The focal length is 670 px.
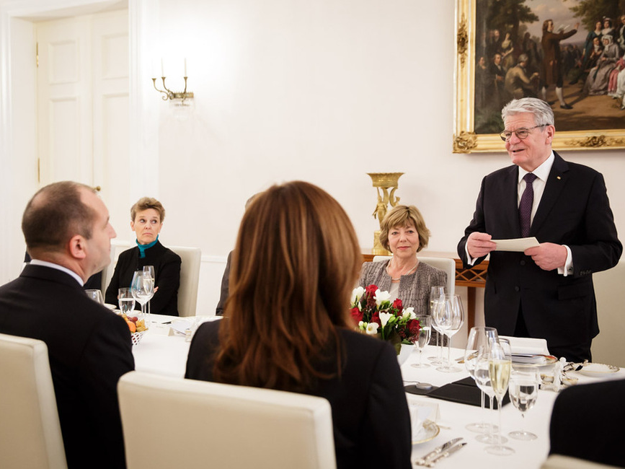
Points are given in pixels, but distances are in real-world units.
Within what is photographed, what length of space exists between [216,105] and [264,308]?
15.7ft

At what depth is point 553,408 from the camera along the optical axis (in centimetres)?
108

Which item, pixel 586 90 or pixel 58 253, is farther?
pixel 586 90

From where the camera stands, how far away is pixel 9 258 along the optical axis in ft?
22.8

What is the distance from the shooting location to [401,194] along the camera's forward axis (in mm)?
5108

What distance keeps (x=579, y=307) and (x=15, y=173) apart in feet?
19.2

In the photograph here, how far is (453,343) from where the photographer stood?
489 centimetres

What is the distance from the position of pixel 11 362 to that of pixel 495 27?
4.07 m

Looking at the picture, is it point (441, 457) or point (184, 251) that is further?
point (184, 251)

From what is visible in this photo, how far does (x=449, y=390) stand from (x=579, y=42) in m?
3.23

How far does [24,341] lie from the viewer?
5.20ft

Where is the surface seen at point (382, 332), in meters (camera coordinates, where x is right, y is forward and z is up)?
(0.22, 2.07, -0.31)

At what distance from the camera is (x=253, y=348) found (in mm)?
1292

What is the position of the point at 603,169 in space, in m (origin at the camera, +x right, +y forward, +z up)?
(1.95, 4.48, 0.43)

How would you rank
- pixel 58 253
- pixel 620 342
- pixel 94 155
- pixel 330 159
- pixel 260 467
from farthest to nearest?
pixel 94 155 → pixel 330 159 → pixel 620 342 → pixel 58 253 → pixel 260 467

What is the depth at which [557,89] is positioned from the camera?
451cm

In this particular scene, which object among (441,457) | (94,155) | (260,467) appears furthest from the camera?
(94,155)

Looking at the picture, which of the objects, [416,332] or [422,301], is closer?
[416,332]

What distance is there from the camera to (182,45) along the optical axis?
600 cm

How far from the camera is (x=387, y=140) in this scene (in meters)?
5.16

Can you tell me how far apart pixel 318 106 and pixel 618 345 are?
121 inches

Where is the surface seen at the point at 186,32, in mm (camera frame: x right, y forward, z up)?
(-1133, 5981, 1816)

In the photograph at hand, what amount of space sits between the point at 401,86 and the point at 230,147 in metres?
1.60
